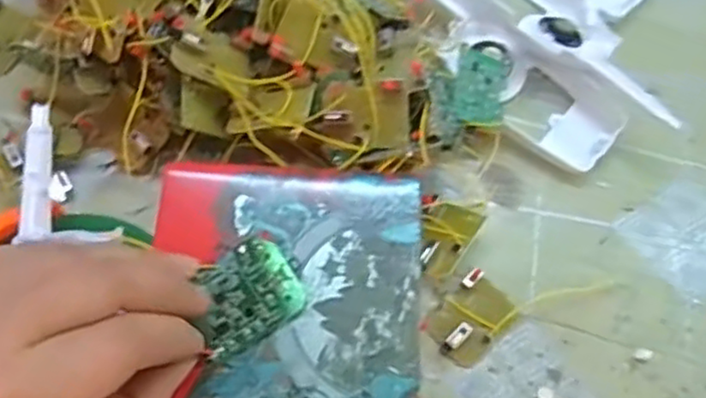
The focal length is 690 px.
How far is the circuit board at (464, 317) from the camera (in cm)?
35.5
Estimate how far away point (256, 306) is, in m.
0.255
